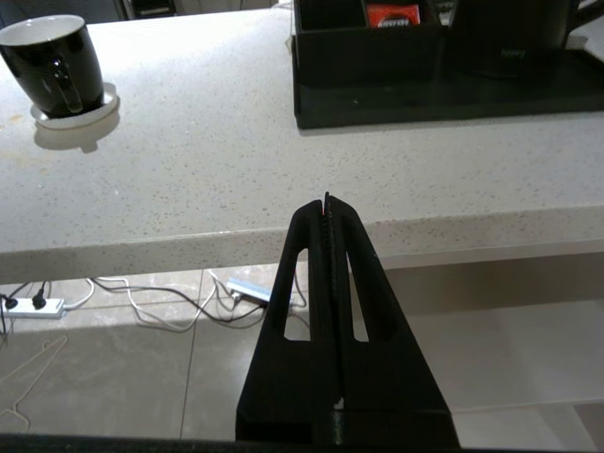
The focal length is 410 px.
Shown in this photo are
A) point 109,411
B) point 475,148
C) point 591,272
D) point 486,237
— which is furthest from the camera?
point 109,411

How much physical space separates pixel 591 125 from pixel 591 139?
0.097ft

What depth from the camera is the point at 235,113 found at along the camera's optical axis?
456 millimetres

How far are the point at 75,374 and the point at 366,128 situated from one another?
115.3 centimetres

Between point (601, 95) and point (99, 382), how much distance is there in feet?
4.167

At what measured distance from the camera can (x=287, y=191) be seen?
1.159 feet

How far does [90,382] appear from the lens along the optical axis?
1125mm

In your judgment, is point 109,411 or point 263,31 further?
point 109,411

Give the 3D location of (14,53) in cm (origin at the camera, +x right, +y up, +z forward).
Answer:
(-28.6, 17.1, 39.0)

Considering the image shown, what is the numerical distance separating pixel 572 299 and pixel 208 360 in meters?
0.904

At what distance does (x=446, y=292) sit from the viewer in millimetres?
738

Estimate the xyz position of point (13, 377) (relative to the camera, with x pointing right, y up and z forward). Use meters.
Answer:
(-0.845, -0.443, 1.147)

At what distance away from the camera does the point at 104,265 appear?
1.061ft

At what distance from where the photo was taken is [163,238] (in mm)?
316

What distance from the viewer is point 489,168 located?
0.367 meters

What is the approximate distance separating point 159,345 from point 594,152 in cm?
115.8

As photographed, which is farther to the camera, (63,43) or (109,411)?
(109,411)

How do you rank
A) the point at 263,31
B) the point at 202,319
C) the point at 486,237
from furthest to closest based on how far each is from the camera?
the point at 202,319 → the point at 263,31 → the point at 486,237

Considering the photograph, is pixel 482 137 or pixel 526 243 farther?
pixel 482 137

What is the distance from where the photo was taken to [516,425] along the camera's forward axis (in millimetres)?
878

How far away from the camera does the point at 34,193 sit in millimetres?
365

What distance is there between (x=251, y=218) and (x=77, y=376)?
1.105 meters

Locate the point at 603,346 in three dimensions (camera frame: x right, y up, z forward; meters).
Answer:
(0.484, -0.193, 0.653)
